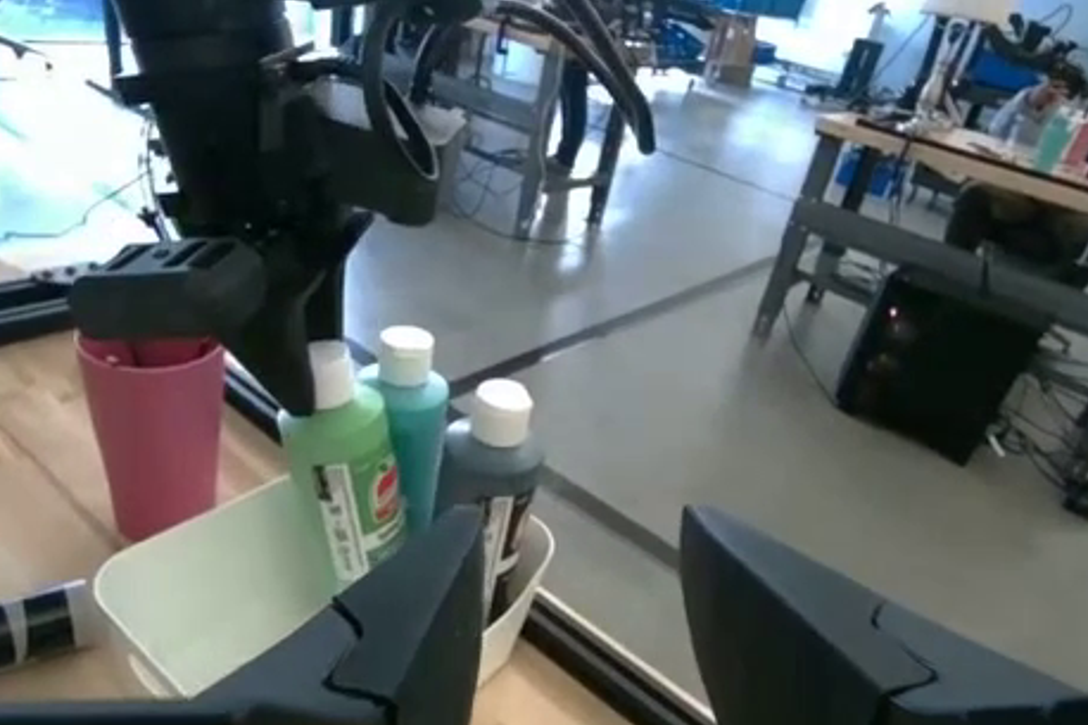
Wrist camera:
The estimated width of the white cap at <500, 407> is 2.8 cm.
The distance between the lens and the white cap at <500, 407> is 35.8 cm.
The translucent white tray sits 40.2 cm from the camera.
